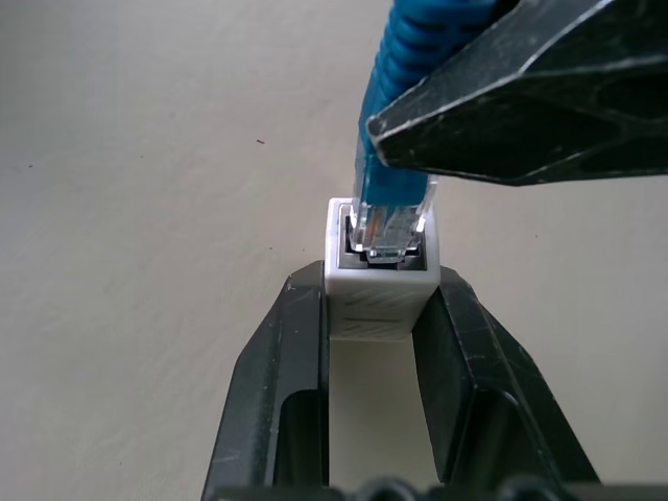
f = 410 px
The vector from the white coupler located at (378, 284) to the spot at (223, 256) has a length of 4.7 centimetres.
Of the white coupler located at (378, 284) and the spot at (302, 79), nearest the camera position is the white coupler located at (378, 284).
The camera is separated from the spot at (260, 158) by 11.4 centimetres.
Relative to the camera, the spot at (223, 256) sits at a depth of 10.6 centimetres.
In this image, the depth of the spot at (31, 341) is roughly 9.4 centimetres.
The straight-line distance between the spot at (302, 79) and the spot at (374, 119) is 7.4 centimetres.
